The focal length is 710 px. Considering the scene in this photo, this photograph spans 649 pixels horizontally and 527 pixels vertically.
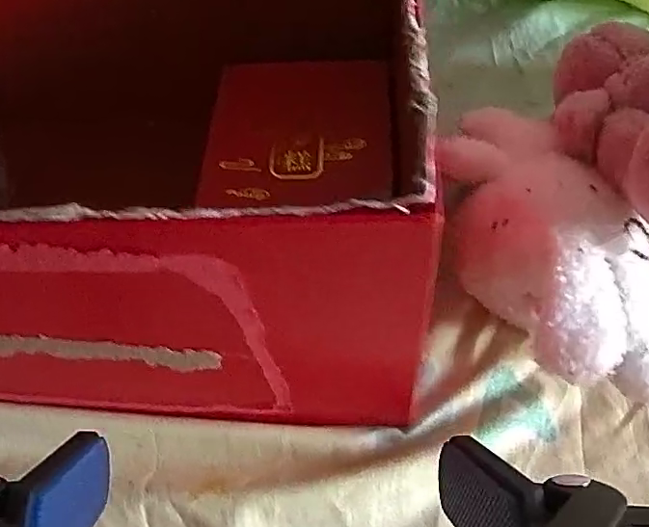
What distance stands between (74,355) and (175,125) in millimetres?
172

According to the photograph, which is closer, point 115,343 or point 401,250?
point 401,250

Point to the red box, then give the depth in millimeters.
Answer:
(47,305), 212 millimeters

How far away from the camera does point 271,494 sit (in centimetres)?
26.0

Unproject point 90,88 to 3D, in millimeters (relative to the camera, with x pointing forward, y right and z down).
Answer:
(371, -126, -96)

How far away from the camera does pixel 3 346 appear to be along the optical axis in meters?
0.236

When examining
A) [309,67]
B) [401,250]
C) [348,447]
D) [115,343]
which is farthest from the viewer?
[309,67]

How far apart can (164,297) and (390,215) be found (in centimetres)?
7.2

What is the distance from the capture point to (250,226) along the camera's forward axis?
0.180 meters

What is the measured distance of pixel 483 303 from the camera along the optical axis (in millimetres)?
287

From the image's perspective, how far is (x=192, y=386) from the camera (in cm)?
25.4

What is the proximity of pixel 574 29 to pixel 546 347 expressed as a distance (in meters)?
0.280

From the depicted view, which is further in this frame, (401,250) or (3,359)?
(3,359)

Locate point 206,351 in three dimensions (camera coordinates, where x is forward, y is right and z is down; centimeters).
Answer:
(23.2, -3.8, 2.8)

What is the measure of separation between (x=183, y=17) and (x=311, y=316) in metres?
0.196

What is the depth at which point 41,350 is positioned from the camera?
0.237 meters

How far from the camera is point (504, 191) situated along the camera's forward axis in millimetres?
265

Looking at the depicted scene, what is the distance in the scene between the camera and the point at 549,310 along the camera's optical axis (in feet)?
0.744
